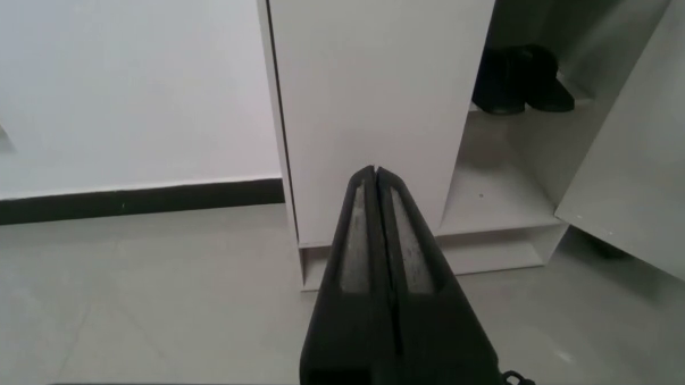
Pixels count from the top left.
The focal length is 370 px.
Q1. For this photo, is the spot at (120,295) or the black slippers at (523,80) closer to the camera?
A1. the black slippers at (523,80)

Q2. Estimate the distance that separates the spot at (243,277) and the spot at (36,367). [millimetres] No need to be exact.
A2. 377 mm

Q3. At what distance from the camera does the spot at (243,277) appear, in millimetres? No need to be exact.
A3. 779 mm

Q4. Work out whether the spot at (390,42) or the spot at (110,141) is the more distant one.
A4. the spot at (110,141)

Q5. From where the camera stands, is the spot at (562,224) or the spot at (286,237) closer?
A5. the spot at (562,224)

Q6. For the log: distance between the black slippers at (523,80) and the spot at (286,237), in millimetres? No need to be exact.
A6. 568 mm

